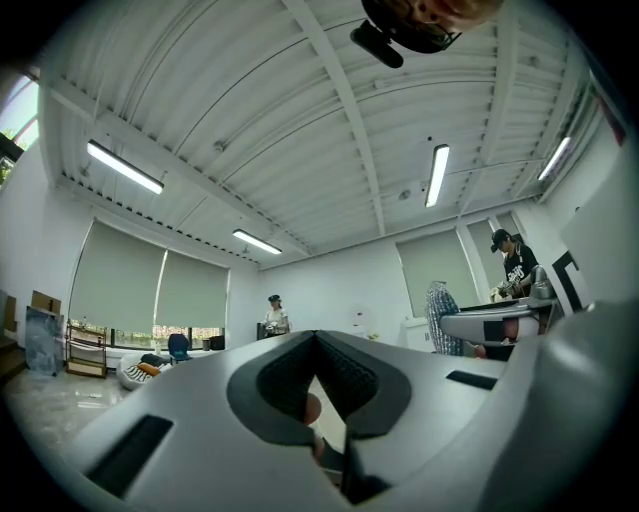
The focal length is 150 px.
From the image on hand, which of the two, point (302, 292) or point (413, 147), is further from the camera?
point (302, 292)

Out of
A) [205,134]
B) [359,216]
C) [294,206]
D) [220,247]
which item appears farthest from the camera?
[220,247]

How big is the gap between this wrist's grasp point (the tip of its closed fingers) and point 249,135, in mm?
1805

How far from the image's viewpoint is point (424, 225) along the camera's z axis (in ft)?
9.57

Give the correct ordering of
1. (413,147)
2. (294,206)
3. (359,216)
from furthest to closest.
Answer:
1. (359,216)
2. (294,206)
3. (413,147)

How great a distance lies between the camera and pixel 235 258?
382.9 centimetres

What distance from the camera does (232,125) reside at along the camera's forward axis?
3.483 feet

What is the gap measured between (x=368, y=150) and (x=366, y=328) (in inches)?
118.54

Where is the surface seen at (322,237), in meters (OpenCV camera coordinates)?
(0.163, -0.423, 3.356)

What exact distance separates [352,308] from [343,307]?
238mm

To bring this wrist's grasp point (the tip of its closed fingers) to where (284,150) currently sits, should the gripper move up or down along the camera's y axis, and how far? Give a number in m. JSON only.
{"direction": "up", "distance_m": 1.202}

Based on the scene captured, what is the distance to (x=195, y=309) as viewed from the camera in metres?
2.73

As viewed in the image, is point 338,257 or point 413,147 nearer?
point 413,147

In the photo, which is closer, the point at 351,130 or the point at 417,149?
the point at 351,130

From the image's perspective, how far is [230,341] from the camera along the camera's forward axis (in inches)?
123.64

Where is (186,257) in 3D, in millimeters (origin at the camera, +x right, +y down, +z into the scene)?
(-2918, 28, 2782)

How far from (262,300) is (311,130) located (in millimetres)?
4163

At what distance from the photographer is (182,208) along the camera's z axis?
6.313ft

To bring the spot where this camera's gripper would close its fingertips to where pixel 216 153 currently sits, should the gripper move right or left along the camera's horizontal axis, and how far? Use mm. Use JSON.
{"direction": "left", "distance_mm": 1107}

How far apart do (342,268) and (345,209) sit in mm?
1453

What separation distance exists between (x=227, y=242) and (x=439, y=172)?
3992 mm

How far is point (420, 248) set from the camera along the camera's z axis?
9.450ft

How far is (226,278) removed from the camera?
3620 millimetres

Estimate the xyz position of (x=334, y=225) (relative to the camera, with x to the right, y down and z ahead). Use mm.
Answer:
(383, -614, 2946)

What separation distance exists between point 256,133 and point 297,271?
127.06 inches

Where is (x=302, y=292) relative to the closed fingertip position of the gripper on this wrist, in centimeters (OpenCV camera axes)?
(-35.3, 86.0, 360.7)

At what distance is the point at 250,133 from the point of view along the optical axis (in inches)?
46.47
